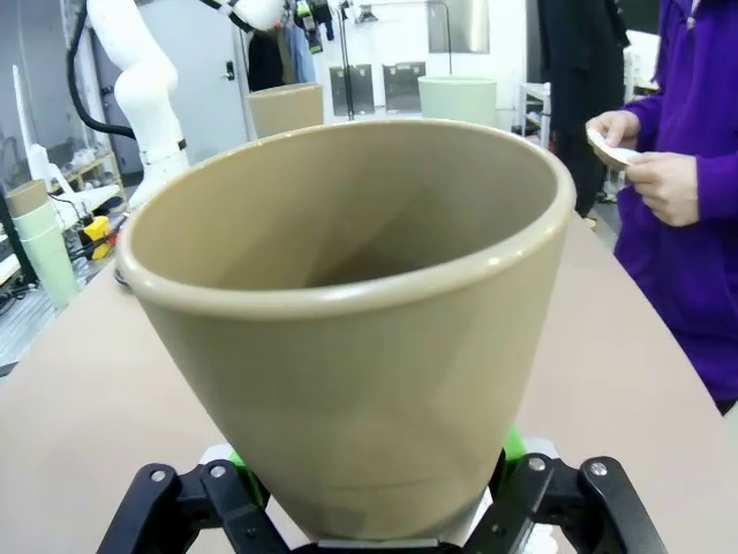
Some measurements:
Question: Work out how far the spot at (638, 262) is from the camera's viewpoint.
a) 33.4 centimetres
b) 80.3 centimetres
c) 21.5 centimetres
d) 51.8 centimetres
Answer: d) 51.8 centimetres

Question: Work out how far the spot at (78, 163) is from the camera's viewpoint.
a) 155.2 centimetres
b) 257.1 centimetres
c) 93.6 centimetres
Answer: b) 257.1 centimetres

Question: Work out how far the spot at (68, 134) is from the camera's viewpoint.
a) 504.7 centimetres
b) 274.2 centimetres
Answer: b) 274.2 centimetres

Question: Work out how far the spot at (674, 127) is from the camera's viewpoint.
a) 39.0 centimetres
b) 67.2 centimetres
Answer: a) 39.0 centimetres

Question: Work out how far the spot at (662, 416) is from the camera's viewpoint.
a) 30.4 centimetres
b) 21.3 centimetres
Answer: b) 21.3 centimetres

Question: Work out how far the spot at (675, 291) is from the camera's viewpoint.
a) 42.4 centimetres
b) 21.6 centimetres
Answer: a) 42.4 centimetres

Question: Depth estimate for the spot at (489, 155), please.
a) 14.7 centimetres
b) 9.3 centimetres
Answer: b) 9.3 centimetres

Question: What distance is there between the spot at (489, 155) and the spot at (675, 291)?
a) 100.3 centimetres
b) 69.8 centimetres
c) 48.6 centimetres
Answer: c) 48.6 centimetres

